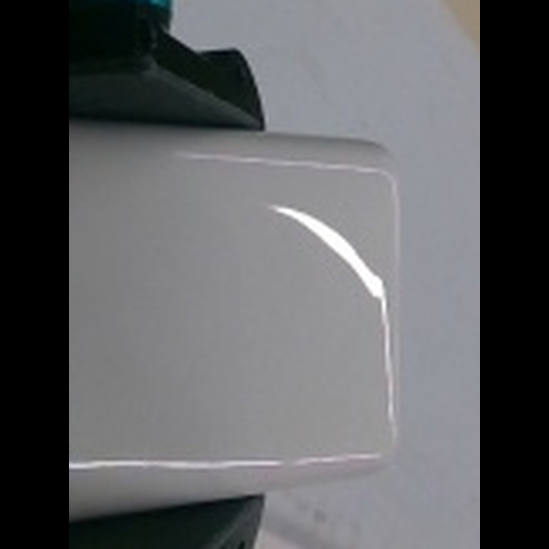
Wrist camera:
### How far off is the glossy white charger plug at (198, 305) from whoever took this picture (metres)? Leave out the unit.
0.092

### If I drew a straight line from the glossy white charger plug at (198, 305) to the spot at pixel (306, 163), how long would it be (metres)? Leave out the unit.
0.025

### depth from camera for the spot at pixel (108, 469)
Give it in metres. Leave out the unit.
0.087

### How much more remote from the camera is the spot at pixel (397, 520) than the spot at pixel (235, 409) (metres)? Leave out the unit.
0.238

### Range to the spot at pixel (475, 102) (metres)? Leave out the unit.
0.379

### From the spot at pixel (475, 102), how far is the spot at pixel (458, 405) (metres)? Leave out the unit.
0.152

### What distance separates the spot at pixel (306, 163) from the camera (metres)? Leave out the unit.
0.100

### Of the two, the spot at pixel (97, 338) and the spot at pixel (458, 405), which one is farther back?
spot at pixel (458, 405)

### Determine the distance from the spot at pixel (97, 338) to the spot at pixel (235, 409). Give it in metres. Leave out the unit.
0.021

